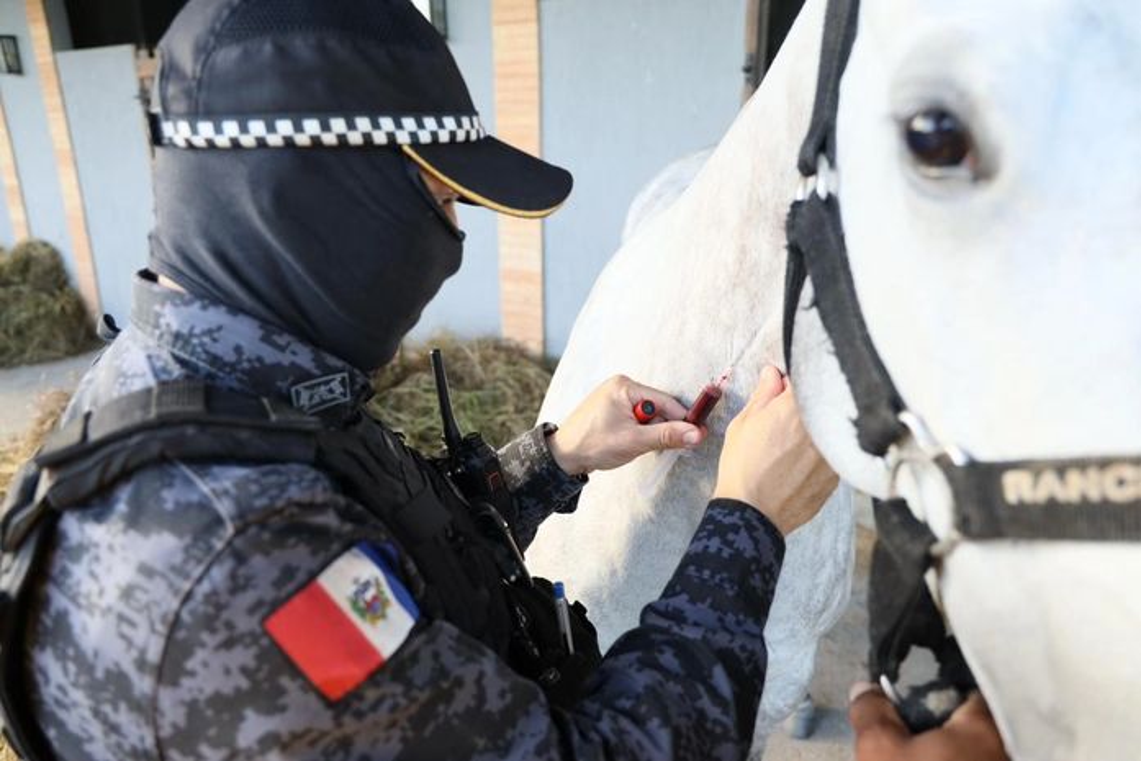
Please tell me the depth of the black balaclava at 305,241 as seen from the camera. Tell me briefly.
=> 30.7 inches, roughly.
How far is the black balaclava at 305,241 from the vest pouch at 550,643? Tell me briefly.
=> Looks like 15.8 inches.
Which is closer to where the photo was taken from, point 213,30 or the vest pouch at 550,643? Answer in a sentence.
=> Pretty sure it's point 213,30.
